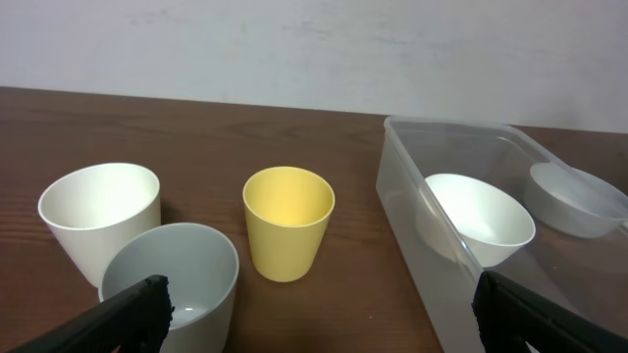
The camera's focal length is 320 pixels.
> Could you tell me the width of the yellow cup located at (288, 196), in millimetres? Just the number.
62
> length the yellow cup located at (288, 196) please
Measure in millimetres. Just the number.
102
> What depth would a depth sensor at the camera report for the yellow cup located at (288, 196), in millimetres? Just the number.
302
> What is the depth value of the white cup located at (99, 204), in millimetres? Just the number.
266
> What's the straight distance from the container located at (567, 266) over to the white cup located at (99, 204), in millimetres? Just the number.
450
